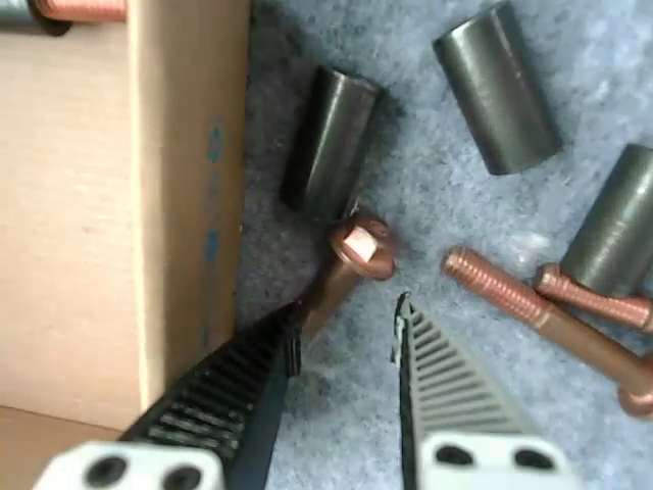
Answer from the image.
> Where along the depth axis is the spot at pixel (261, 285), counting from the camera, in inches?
5.7 in
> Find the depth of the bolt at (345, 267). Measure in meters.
0.124 m
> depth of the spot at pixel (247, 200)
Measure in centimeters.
13.4 cm
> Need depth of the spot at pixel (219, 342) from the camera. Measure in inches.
5.3 in
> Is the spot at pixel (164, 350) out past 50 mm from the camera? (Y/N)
Y
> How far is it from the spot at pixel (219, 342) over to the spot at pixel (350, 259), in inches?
1.9 in
